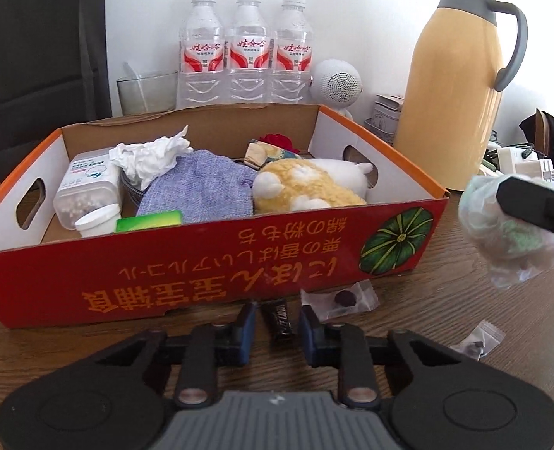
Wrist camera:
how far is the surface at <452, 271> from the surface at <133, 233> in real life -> The actual distance between the surface at <133, 233> and the surface at <452, 271> is close to 24.5 cm.
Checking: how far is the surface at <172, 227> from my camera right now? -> The surface at <172, 227> appears at a camera distance of 12.5 cm.
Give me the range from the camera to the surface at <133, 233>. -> The surface at <133, 233> sits 12.0 cm from the camera.
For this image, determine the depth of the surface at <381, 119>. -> The surface at <381, 119> lies at roughly 47.1 cm from the camera.
